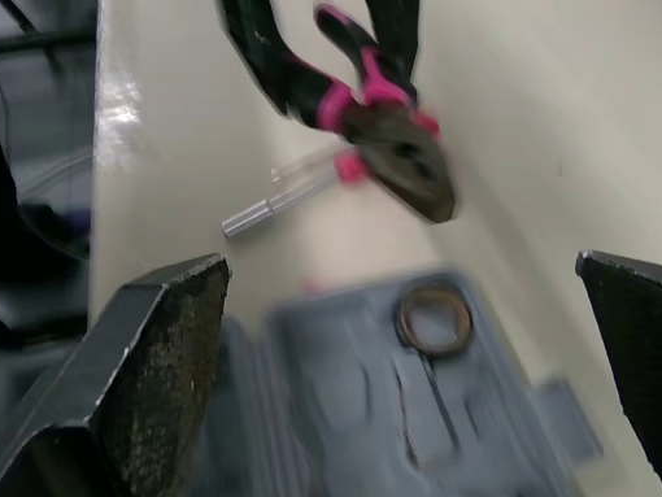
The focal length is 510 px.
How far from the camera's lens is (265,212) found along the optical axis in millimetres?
336

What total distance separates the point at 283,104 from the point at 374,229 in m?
0.152

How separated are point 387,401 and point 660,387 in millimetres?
192

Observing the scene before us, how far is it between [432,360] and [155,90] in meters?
0.306

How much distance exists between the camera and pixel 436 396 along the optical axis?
25.5cm

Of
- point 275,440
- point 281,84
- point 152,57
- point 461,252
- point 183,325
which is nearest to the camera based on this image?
point 183,325

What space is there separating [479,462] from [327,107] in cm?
17.7

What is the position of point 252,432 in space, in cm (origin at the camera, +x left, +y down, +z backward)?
(3.7, 8.6, -24.0)

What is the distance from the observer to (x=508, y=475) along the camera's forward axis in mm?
233

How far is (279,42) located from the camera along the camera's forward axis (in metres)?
0.187

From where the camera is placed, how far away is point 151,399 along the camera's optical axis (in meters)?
0.068

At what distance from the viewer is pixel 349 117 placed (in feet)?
0.589

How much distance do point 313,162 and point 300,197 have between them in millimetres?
35

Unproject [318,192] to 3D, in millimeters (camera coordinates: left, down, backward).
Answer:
(8, -38, -347)

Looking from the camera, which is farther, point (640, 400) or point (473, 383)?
point (473, 383)

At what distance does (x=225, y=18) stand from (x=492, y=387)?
0.211 m

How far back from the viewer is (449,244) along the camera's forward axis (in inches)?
12.86

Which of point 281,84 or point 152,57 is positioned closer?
point 281,84

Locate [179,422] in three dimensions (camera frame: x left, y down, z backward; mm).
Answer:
(22, 26, -76)

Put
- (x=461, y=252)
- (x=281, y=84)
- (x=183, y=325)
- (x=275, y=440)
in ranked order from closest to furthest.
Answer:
(x=183, y=325) < (x=281, y=84) < (x=275, y=440) < (x=461, y=252)

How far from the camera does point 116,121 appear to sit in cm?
39.0

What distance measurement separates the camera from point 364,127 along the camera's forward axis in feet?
0.576

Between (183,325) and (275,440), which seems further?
(275,440)
